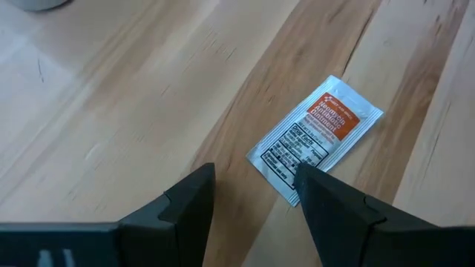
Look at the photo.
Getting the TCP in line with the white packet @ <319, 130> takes 27 mm right and 20 mm up.
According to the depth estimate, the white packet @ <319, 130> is 111 mm from the camera.
